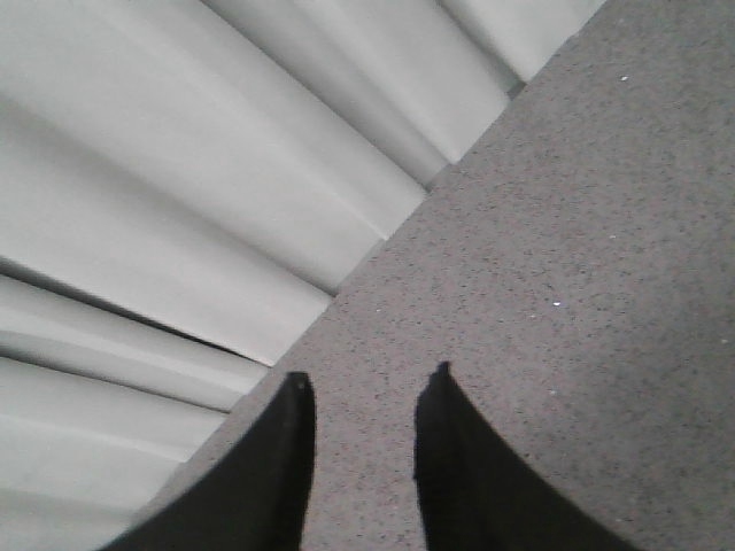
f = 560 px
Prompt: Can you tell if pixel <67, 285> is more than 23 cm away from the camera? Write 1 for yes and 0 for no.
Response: 1

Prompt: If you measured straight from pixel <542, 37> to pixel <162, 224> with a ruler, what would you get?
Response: About 41.7 cm

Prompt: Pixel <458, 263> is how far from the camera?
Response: About 55.3 cm

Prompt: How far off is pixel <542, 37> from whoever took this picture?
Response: About 58.4 cm

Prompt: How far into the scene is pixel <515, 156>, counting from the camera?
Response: About 57.2 cm

